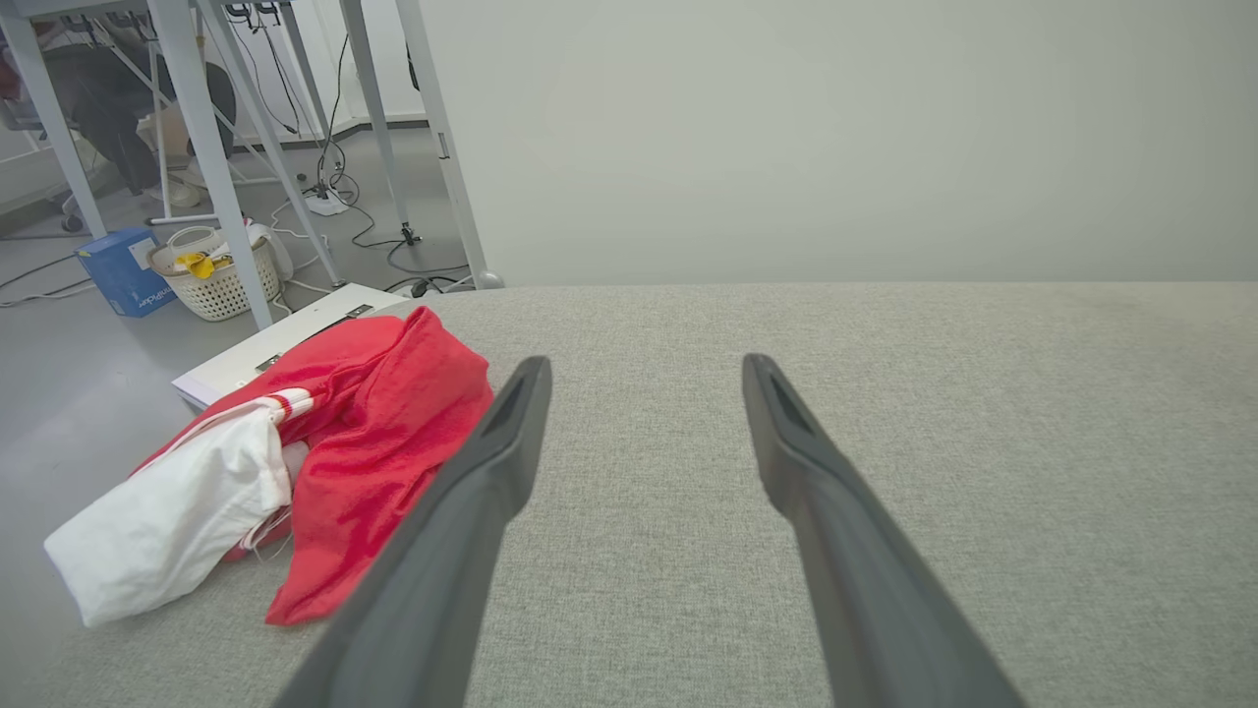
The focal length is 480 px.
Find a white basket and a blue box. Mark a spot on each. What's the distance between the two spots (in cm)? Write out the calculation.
White basket: pixel (211, 296), depth ≈ 103.0 cm
Blue box: pixel (133, 286), depth ≈ 109.1 cm
Offset in the image plane ≈ 26.2 cm
Depth offset = 109.1 - 103.0 = 6.1 cm
Straight-line distance = sqrt(offset in the image plane^2 + depth offset^2) = sqrt(26.2^2 + 6.1^2) = 26.9 cm
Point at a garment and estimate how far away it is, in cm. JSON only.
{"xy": [386, 377], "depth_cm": 23.1}
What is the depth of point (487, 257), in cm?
69.9
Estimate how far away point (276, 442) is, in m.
0.211
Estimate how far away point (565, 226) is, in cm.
64.7
